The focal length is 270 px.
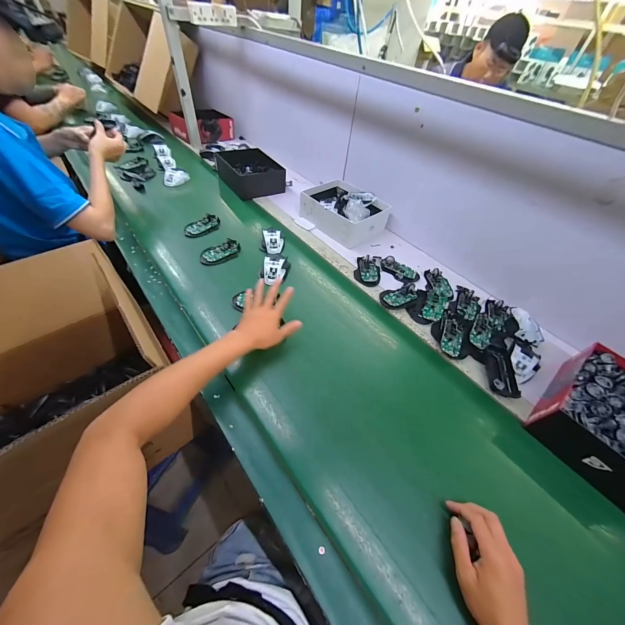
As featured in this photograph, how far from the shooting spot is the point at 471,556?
1.141 ft

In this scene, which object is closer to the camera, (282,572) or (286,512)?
(286,512)

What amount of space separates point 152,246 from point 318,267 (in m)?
0.470

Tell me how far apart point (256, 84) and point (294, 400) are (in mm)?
1391

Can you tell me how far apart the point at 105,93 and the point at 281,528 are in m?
2.306

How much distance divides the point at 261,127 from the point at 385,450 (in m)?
1.495

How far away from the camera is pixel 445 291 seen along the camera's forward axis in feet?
2.346

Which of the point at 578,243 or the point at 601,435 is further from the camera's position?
the point at 578,243

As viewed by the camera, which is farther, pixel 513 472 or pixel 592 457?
pixel 513 472

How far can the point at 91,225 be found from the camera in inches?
26.42

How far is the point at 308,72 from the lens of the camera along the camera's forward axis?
1092mm

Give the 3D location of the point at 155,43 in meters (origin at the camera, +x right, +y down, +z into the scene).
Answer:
(-0.699, -1.198, 1.182)

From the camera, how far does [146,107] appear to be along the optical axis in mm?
1317

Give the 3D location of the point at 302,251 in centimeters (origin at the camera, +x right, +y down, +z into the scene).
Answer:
(-3.1, -18.0, 78.7)

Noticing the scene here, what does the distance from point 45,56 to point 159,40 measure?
3.990 feet

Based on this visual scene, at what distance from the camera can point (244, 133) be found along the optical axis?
137.0 centimetres

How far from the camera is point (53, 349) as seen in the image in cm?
71.2

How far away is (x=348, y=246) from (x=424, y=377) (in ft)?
1.460

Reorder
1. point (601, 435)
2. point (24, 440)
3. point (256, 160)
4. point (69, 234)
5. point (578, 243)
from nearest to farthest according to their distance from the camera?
point (24, 440) < point (601, 435) < point (578, 243) < point (69, 234) < point (256, 160)

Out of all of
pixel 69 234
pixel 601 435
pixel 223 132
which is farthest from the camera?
pixel 223 132

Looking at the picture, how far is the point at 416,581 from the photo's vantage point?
0.479 metres

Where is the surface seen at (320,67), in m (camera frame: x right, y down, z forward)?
(0.033, -1.000, 1.084)

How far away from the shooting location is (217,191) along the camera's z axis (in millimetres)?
1000
